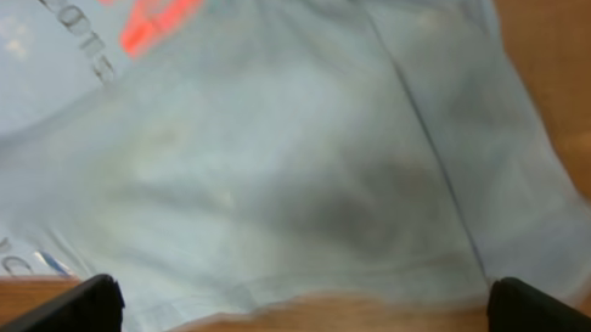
- the spot at pixel column 287, row 296 depth (from camera): 20.9 centimeters
- depth of the spot at pixel column 422, row 219: 18.7 centimeters
- closest to lens, the spot at pixel column 524, row 168 or the spot at pixel column 57, row 288: The spot at pixel column 524, row 168
- the spot at pixel column 393, row 299 camera depth: 19.6 centimeters
- range to the spot at pixel column 150, row 161: 21.5 centimeters
